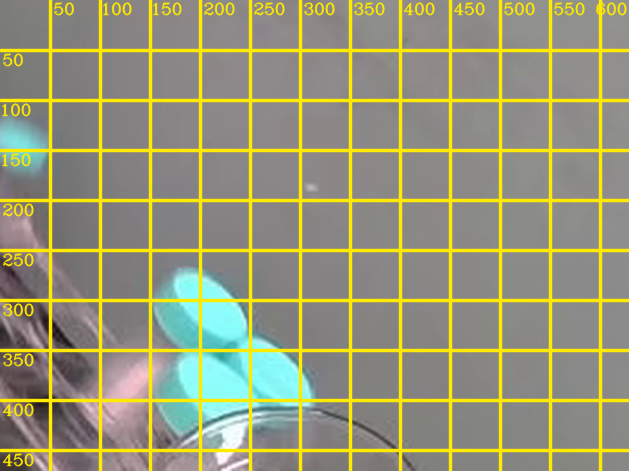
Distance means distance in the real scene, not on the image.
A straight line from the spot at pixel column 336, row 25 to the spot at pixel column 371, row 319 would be 0.179 m long.
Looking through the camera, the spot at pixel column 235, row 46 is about 0.584 m away.
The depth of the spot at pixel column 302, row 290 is 0.598 m.
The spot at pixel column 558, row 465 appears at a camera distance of 0.565 m.
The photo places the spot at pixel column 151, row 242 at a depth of 0.626 m.
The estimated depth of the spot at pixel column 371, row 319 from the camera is 0.586 m.
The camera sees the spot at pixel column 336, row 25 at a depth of 0.564 m.
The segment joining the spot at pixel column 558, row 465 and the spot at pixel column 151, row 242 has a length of 0.285 m.
